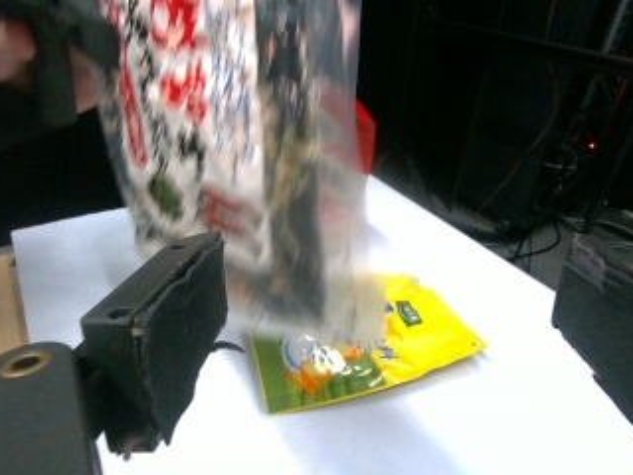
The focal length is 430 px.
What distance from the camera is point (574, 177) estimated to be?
69.32 inches

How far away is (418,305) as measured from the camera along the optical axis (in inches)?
17.19

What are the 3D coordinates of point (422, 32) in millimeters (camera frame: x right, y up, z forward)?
(356, 685, 1409)

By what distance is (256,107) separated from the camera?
0.172 meters

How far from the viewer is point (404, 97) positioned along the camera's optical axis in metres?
1.477

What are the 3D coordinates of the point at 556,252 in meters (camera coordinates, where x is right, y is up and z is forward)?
(0.986, -0.061, 1.690)

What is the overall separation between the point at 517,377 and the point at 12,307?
0.501m

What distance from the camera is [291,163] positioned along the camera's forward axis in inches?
6.86

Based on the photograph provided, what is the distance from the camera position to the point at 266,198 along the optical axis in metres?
0.188

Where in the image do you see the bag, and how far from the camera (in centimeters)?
(234, 149), 18.7 centimeters

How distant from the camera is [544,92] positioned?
1.310 m

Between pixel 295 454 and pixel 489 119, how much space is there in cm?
141.3

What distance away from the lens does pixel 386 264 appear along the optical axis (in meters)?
0.514

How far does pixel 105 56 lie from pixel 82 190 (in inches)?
44.21

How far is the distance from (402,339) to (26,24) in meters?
0.349

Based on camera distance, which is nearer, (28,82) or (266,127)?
(266,127)

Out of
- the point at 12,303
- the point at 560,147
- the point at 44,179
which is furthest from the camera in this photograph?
the point at 560,147

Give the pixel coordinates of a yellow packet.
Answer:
[370, 347]

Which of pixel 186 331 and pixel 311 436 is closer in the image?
pixel 186 331
